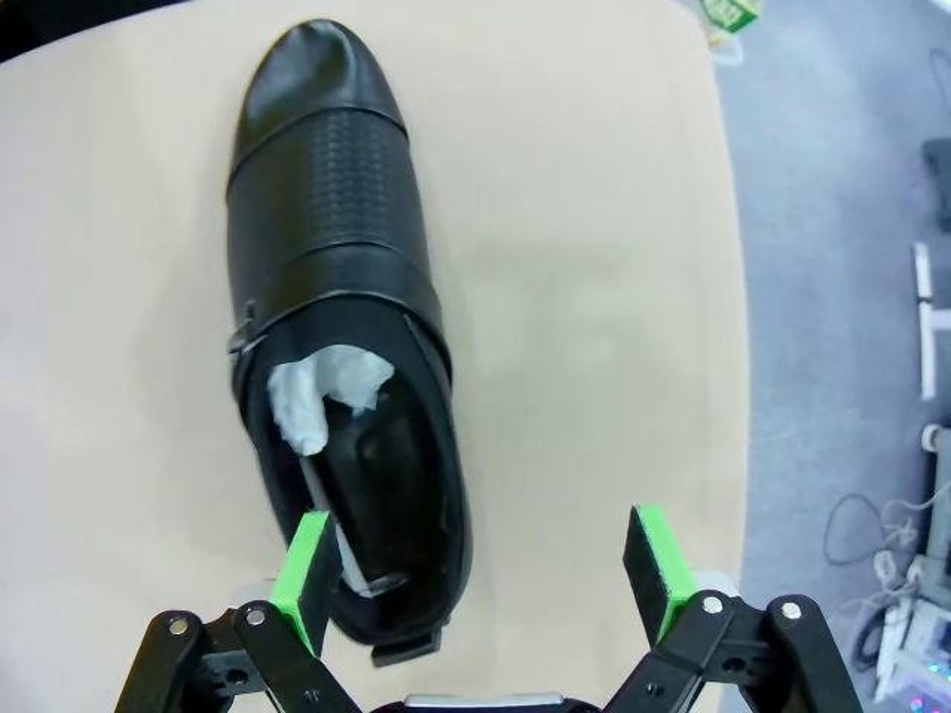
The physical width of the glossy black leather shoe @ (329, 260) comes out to 2.8 inches.
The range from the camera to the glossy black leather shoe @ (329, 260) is 6.6 inches.
